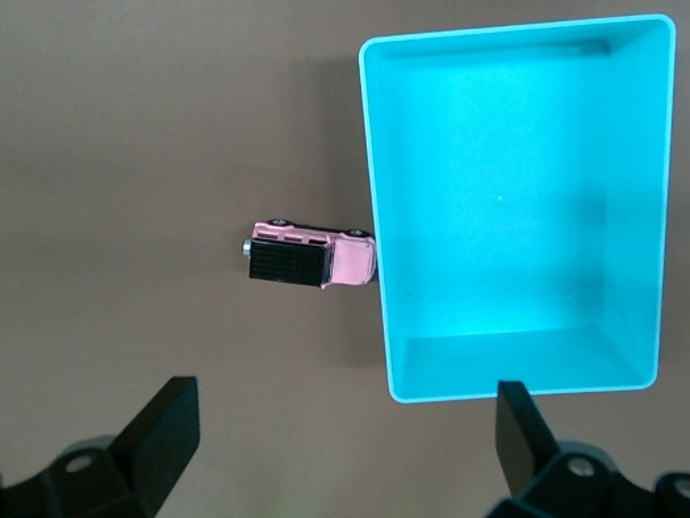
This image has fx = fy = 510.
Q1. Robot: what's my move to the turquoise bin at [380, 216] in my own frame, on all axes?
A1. right: 0.9 cm / up: 1.7 cm / forward: 28.0 cm

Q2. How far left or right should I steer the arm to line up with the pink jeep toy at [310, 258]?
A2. left: 5.8 cm

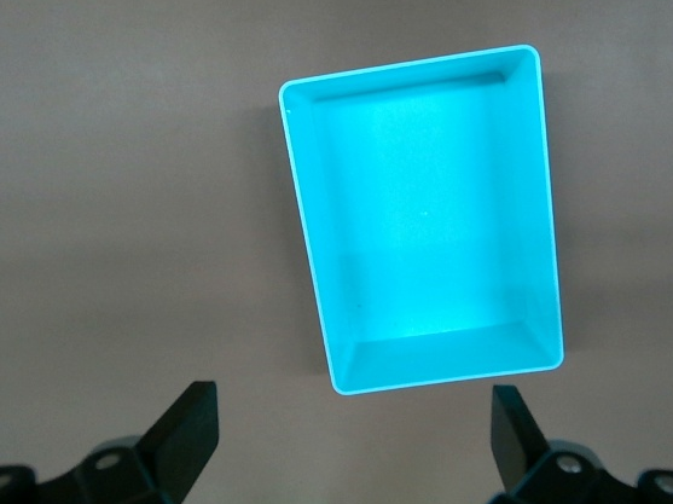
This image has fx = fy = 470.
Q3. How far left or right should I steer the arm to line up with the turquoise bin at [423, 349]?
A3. right: 5.4 cm

